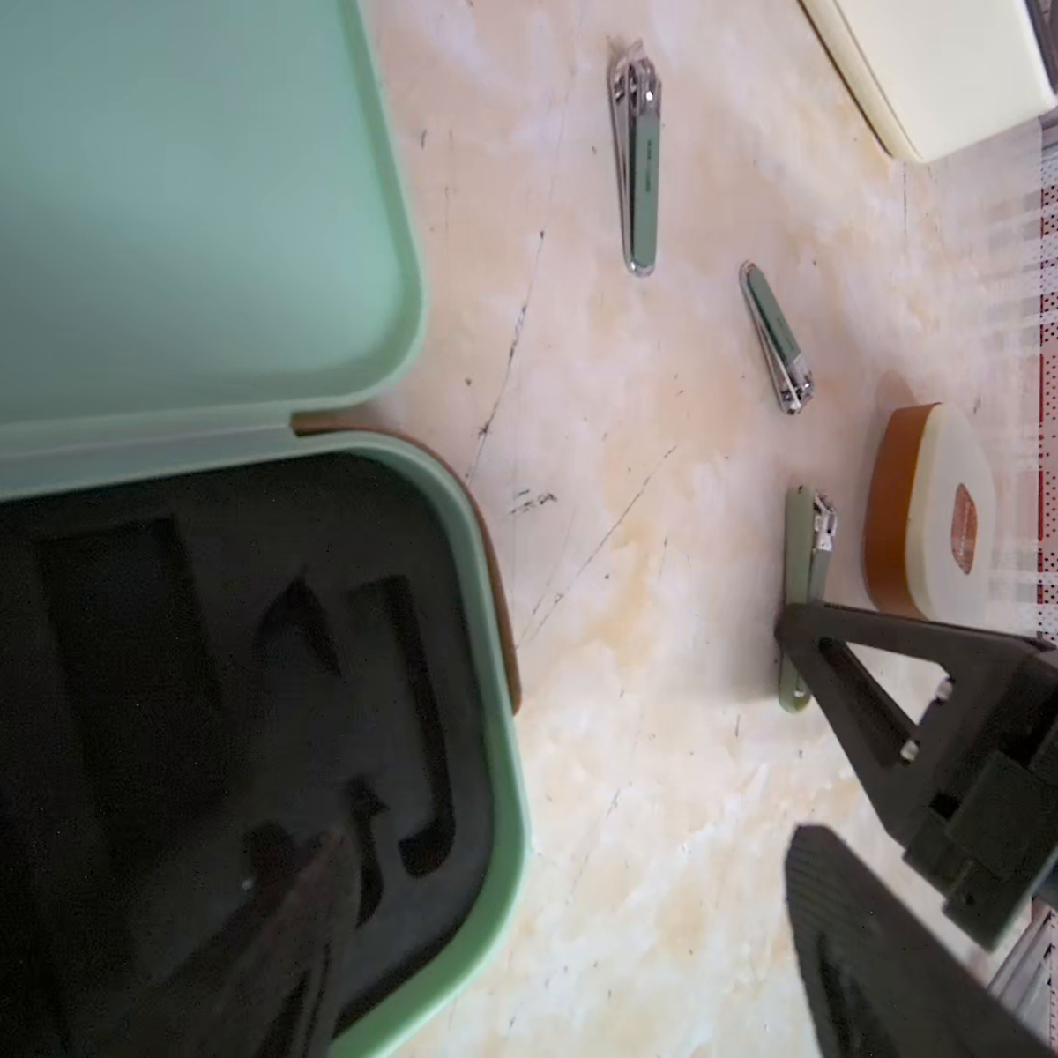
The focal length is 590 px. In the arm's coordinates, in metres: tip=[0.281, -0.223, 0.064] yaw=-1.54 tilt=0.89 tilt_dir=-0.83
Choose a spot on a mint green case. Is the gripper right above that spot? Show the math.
Mint green case: at (98, 230)
Spot straight below the gripper: (439, 793)
Gap right in the image ≈ -0.059 m
Gap up in the image ≈ 0.094 m
Image right, in the arm's axes = (cos(yaw), sin(yaw)) = (cos(-1.54), sin(-1.54)) = (0.031, -1.000)
Image up, in the arm's axes = (-sin(yaw), cos(yaw)) = (1.000, 0.031)
Move = gap right × image right + gap up × image up = -0.059 × (0.031, -1.000) + 0.094 × (1.000, 0.031) = (0.092, 0.062) m
Goal = tip + move = (0.281, -0.223) + (0.092, 0.062) = (0.373, -0.161) m
Length of the move = √(0.092² + 0.062²) = 0.111 m
Lined up (within 0.02 m)? 0.111 ≥ 0.02, so no
